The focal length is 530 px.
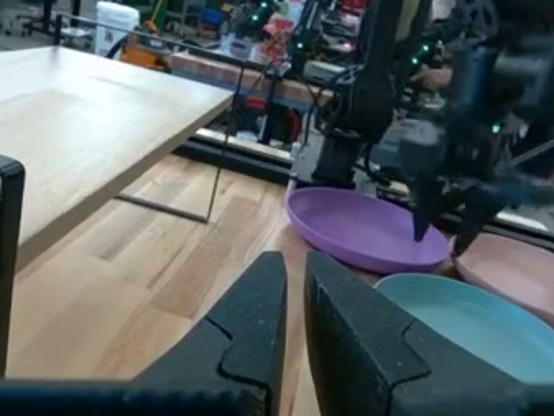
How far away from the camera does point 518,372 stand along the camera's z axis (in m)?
0.483

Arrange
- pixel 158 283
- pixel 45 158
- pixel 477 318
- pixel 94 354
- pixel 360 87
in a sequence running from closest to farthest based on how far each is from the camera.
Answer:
pixel 45 158 < pixel 94 354 < pixel 158 283 < pixel 477 318 < pixel 360 87

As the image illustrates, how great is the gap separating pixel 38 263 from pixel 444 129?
37.9 centimetres

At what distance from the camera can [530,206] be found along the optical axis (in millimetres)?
510

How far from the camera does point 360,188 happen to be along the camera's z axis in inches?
30.64

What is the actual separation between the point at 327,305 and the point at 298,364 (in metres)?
0.348

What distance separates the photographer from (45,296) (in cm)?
40.6

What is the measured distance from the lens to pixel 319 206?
27.33 inches

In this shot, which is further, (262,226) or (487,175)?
(262,226)

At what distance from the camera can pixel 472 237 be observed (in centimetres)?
56.6

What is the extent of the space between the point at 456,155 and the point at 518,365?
19.6cm

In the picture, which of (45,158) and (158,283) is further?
(158,283)

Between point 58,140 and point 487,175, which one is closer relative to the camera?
point 58,140

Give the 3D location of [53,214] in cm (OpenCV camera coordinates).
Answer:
(-9.5, 0.3, 22.0)

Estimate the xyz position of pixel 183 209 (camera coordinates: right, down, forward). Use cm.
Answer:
(-11.2, 0.2, 62.7)

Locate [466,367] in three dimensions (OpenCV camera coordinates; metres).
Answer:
(0.022, 0.018, 0.064)

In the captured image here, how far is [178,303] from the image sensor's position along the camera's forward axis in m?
0.447

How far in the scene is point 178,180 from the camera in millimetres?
709

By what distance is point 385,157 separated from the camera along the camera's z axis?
23.28 inches

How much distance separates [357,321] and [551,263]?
2.404 ft

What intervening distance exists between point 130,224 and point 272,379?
1.693 feet

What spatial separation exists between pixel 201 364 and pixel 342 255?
1.704ft

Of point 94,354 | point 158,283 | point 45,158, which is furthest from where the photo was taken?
point 158,283
